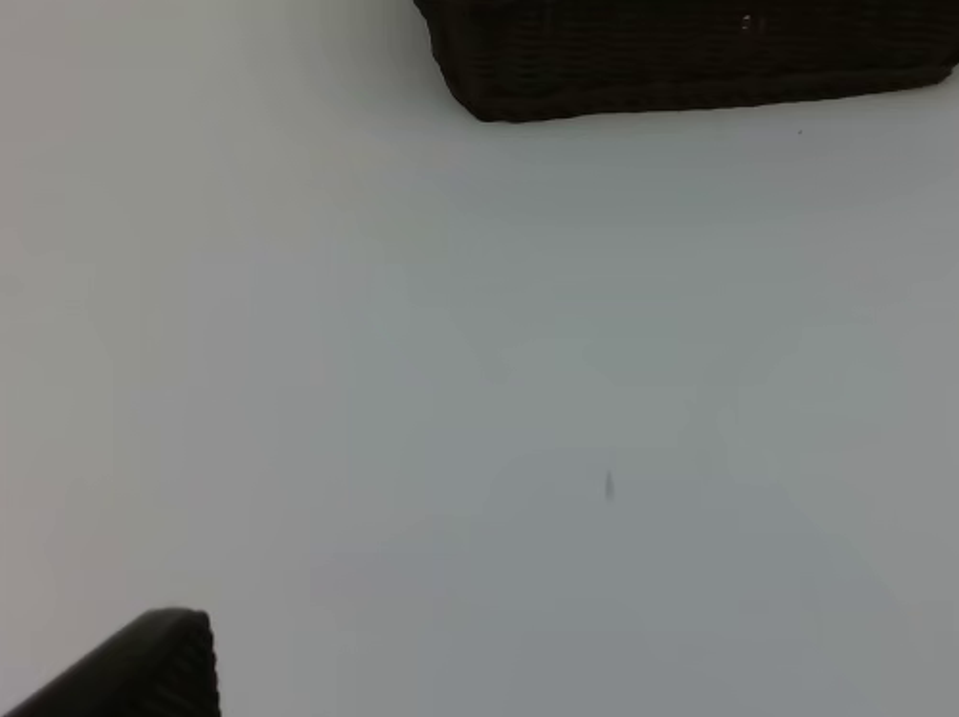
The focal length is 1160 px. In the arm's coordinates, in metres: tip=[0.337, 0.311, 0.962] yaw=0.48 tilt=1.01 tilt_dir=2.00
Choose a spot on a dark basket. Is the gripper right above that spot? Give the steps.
Dark basket: pixel (709, 31)
Going straight down, the gripper lands: below the image
Error right in the image: about 0.076 m
Error up in the image: about 0.353 m
Image right, in the arm's axes = (cos(yaw), sin(yaw)) = (cos(0.48), sin(0.48)) = (0.887, 0.462)
Image up, in the arm's axes = (-sin(yaw), cos(yaw)) = (-0.462, 0.887)
Move = error right * image right + error up * image up = 0.076 * (0.887, 0.462) + 0.353 * (-0.462, 0.887) = (-0.096, 0.348) m
Target = tip + move = (0.337, 0.311) + (-0.096, 0.348) = (0.241, 0.659) m
Length of the move = sqrt((-0.096)^2 + 0.348^2) = 0.361 m
Lined up (within 0.02 m)? 0.361 >= 0.02, so no
